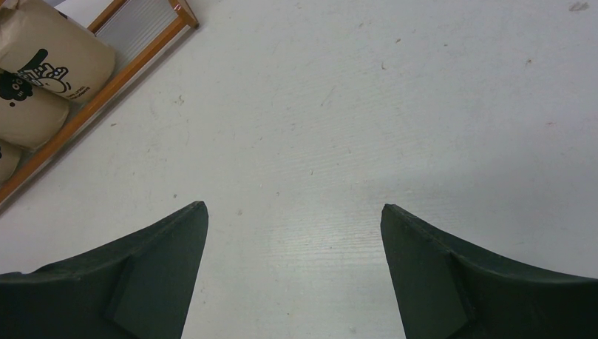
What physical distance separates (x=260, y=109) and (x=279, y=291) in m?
0.184

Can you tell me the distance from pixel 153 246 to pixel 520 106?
25.8 cm

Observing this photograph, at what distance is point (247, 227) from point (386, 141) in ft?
0.490

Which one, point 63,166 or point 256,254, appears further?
point 63,166

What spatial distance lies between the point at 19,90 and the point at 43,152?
0.091m

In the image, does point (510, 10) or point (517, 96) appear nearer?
point (517, 96)

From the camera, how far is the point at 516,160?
0.224m

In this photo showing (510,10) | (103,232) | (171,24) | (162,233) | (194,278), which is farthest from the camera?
(171,24)

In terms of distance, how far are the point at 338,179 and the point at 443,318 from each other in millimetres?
196

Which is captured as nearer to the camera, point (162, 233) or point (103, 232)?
point (162, 233)

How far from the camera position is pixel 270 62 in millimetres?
357

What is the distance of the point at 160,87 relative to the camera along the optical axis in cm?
43.3

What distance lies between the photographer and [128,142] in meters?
0.426

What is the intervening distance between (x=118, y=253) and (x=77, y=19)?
2.318ft

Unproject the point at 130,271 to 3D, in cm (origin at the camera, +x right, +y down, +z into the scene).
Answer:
(-4.3, 2.6, 8.1)

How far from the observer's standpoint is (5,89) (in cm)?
41.4

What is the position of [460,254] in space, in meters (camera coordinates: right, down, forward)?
(0.043, 0.023, 0.084)

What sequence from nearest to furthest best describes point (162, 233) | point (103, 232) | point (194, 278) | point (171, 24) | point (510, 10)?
1. point (162, 233)
2. point (194, 278)
3. point (510, 10)
4. point (103, 232)
5. point (171, 24)

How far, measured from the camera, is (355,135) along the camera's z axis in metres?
0.285

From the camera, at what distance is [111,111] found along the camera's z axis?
0.468 m

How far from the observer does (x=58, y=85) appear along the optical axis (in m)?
0.427

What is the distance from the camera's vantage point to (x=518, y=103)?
0.234 metres

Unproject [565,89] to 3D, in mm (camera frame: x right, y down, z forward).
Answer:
(188, -56, 224)
